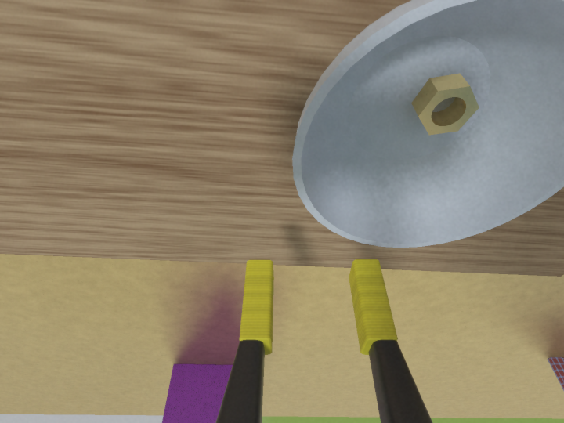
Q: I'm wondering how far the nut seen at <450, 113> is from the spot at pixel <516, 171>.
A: Roughly 3.7 cm in a straight line.
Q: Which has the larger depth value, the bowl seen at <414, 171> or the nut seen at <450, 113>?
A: The more distant is the bowl.
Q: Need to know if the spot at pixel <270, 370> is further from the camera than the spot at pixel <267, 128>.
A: Yes.
